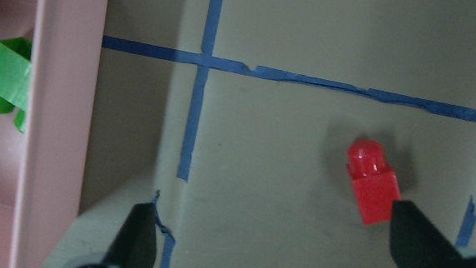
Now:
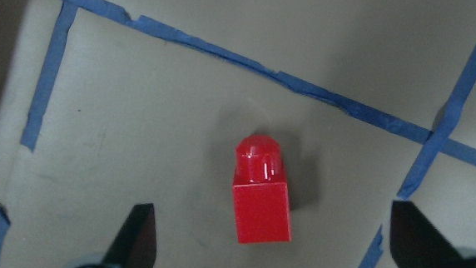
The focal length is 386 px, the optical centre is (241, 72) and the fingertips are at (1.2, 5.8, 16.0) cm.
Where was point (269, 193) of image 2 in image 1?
[381, 182]
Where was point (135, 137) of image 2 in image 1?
[264, 158]
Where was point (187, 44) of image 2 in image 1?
[295, 81]
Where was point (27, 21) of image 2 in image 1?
[173, 85]
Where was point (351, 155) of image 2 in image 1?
[437, 143]
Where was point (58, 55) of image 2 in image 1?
[198, 106]
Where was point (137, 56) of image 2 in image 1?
[258, 96]
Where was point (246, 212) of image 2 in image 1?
[366, 199]
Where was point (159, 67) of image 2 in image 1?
[275, 101]
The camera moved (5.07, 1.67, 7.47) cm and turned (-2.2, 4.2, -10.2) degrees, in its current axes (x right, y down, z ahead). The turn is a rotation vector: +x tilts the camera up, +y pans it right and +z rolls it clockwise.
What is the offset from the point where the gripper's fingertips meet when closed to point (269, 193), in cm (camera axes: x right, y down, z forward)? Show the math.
Same point in image 1: (381, 182)
Lens distortion: small
Without the rotation = (381, 182) rotated by (2.2, -4.2, 10.2) degrees = (329, 184)
Parallax in x = 329 − 269 = 60 px
Pixels from centre = 329 − 241 = 88 px
Depth = (focal length × move right − pixels from centre × move ahead) / parallax = (386 × 5.07 − 88 × 7.47) / 60 = (1957.02 − 657.36) / 60 = 1299.66 / 60 = 21.7 cm
Right of the camera = (x − centre x) × depth / focal length = (269 − 241) × 21.7 / 386 = 1.6 cm
Down from the camera = (y − centre y) × depth / focal length = (193 − 72) × 21.7 / 386 = 6.8 cm
From the fingertips = (right, down, depth) − fingertips = (1.6, 6.8, 21.7) − (1.2, 5.8, 16.0) = (0.4, 1.0, 5.7) cm
If I closed now, would that point be between the fingertips? no
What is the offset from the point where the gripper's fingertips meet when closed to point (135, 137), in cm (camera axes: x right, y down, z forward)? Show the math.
Same point in image 1: (264, 158)
Lens distortion: small
Without the rotation = (264, 158) rotated by (2.2, -4.2, 10.2) degrees = (222, 143)
Parallax in x = 222 − 135 = 87 px
Pixels from centre = 222 − 241 = -19 px
Depth = (focal length × move right − pixels from centre × move ahead) / parallax = (386 × 5.07 − (-19) × 7.47) / 87 = (1957.02 − (-141.93)) / 87 = 2098.95 / 87 = 24.1 cm
Right of the camera = (x − centre x) × depth / focal length = (135 − 241) × 24.1 / 386 = -6.6 cm
Down from the camera = (y − centre y) × depth / focal length = (137 − 72) × 24.1 / 386 = 4.1 cm
From the fingertips = (right, down, depth) − fingertips = (-6.6, 4.1, 24.1) − (1.2, 5.8, 16.0) = (-7.8, -1.7, 8.1) cm
If I closed now, would that point be between the fingertips? no
